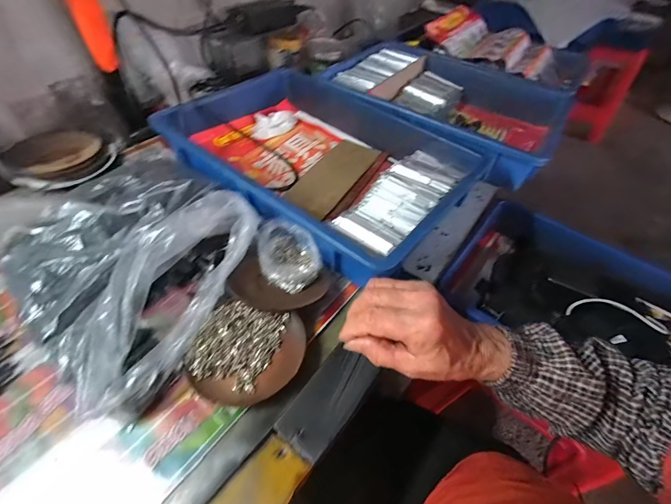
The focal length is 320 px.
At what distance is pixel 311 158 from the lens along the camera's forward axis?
558mm

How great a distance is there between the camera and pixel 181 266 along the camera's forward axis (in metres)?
0.38

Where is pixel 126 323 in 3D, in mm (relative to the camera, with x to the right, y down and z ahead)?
(-203, 70, 318)

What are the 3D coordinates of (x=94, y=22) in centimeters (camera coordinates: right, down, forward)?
(-33.1, -31.6, 45.6)

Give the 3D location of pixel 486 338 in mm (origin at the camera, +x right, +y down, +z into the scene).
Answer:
(125, 72, 258)

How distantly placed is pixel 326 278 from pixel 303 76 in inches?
17.13

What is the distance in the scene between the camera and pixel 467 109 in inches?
29.83

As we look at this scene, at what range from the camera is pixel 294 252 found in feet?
1.35

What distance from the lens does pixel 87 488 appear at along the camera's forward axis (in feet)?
0.85

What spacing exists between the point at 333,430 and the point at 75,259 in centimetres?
33.5

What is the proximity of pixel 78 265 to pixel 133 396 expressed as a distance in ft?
0.58

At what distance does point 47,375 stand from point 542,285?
2.221 ft

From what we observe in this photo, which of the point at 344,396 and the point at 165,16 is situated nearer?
the point at 344,396

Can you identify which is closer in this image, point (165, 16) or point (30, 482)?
point (30, 482)

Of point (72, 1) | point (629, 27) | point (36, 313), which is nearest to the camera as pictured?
point (36, 313)

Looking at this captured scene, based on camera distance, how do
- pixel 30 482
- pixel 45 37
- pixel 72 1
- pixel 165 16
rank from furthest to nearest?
pixel 165 16, pixel 45 37, pixel 72 1, pixel 30 482

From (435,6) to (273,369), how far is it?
1.48 meters

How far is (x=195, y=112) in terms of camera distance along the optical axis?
522mm

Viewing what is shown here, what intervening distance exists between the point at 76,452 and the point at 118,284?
14.7 cm

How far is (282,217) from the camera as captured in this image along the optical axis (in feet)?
1.28

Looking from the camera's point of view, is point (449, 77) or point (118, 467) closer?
point (118, 467)

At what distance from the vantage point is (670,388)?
0.831 feet

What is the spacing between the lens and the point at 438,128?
51.1 cm
